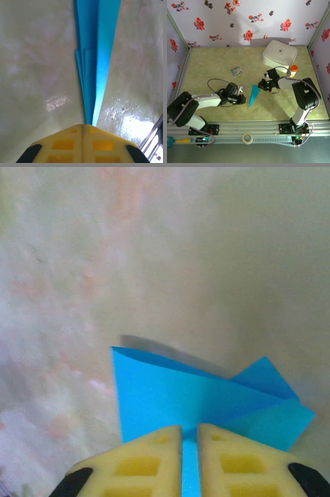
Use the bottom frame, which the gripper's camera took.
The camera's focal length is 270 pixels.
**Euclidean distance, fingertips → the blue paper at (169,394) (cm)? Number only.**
1.9

